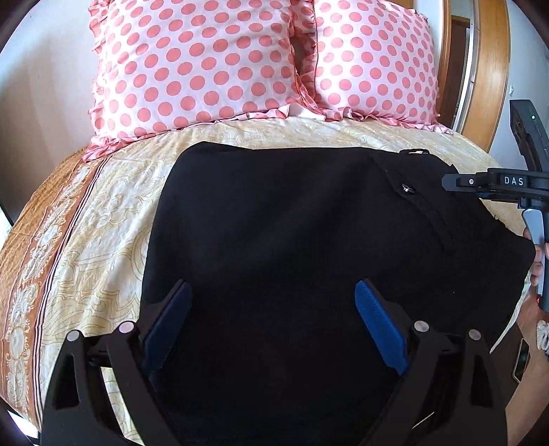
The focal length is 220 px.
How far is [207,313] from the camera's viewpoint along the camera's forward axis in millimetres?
107

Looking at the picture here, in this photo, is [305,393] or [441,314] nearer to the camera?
[305,393]

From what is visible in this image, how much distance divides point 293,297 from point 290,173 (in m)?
0.105

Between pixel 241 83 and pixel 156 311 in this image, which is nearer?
pixel 156 311

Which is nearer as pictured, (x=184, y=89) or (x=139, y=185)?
(x=139, y=185)

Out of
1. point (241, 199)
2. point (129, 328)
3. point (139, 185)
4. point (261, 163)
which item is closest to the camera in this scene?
point (129, 328)

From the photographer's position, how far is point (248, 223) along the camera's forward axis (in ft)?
0.473

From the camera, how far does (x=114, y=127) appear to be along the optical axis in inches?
12.39

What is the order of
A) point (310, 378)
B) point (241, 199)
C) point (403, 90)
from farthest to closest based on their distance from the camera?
point (403, 90)
point (241, 199)
point (310, 378)

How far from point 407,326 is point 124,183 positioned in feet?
1.002

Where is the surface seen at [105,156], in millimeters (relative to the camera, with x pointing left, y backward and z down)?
(325, -310, -129)

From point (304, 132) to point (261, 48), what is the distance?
203 mm

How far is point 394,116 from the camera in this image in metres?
0.425

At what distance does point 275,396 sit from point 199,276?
0.261ft

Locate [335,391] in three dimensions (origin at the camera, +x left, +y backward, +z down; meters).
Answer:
(-0.029, -0.078, 0.080)

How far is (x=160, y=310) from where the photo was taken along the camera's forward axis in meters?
0.077

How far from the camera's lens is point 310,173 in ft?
0.592

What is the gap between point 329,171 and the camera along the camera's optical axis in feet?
0.596

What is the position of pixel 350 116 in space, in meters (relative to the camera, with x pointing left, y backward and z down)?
(-0.157, -0.392, -0.222)

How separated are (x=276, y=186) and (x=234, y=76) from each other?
297 mm

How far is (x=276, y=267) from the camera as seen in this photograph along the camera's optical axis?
0.126 meters

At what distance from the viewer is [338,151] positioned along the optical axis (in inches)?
8.21

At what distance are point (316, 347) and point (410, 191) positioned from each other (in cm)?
15.6
